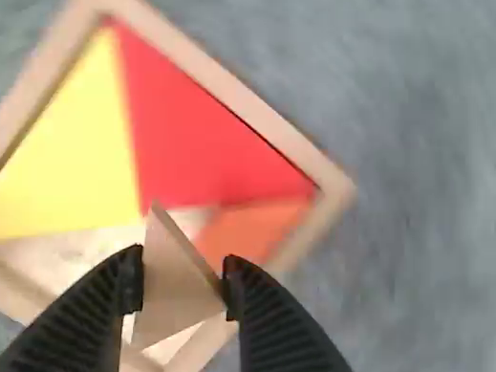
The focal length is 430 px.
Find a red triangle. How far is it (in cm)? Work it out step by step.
Position in the image: (200, 157)
Edges: (140, 197), (219, 102)
Size in the image = sqrt((219 - 140)^2 + (197 - 102)^2) = 124 px
Real size: about 4.7 cm
Depth = focal length * real size / size in the image = 430 * 4.7 / 124 = 16.3 cm
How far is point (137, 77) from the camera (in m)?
0.154
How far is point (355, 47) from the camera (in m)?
0.170
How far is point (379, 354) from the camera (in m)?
0.201
